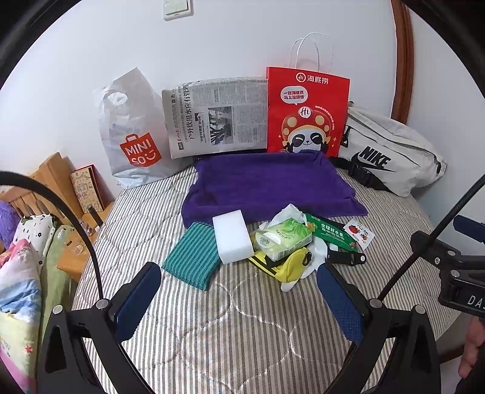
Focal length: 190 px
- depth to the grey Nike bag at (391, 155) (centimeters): 37.0
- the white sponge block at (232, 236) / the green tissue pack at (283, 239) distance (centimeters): 7.6
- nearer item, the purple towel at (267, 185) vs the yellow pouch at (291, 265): yellow pouch
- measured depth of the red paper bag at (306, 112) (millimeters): 428
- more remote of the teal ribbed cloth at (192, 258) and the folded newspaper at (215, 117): folded newspaper
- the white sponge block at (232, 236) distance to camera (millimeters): 277
